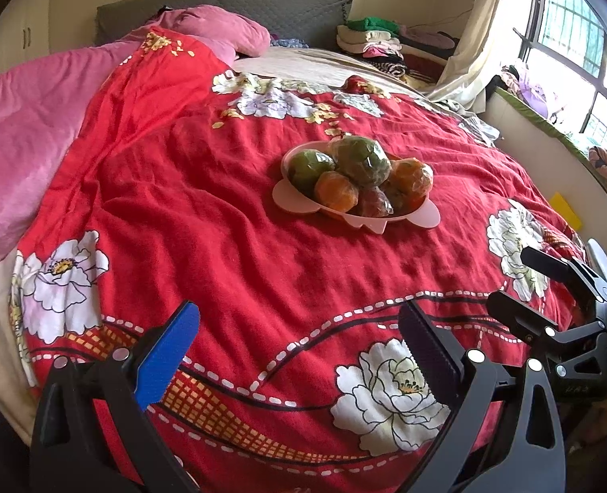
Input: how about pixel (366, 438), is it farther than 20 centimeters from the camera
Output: no
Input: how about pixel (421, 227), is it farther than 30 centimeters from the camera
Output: no
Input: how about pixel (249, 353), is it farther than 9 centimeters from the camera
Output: yes
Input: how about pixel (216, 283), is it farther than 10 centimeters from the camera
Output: yes
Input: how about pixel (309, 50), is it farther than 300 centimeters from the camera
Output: no
